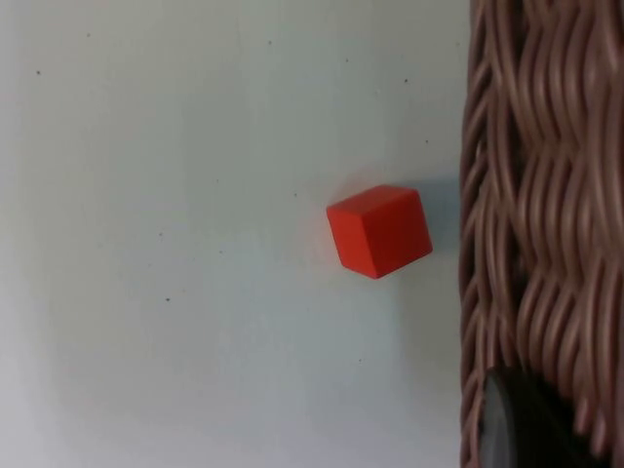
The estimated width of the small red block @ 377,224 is 39 mm.
